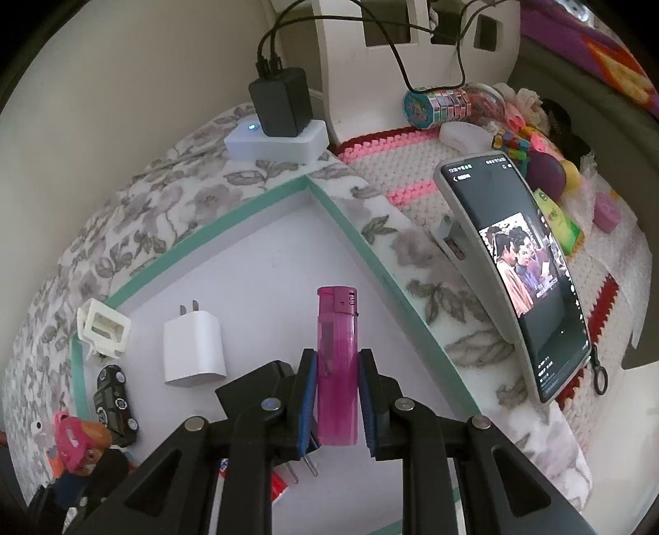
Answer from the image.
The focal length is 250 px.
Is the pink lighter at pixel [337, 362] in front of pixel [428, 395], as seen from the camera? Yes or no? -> yes
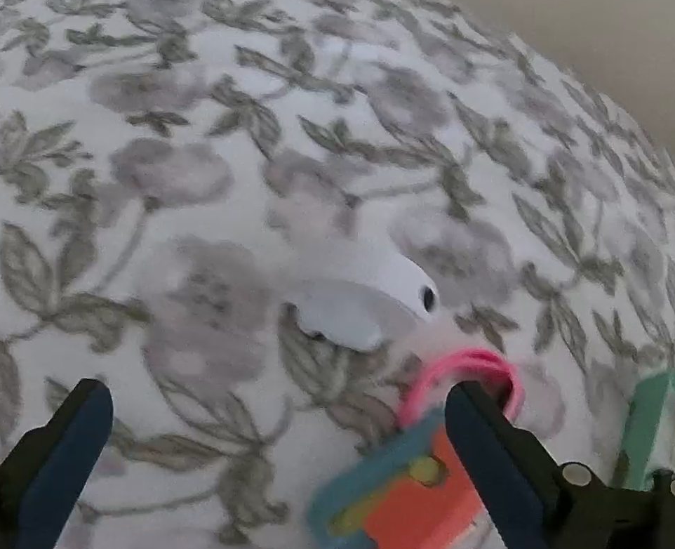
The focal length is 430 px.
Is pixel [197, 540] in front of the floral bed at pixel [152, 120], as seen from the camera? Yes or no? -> yes
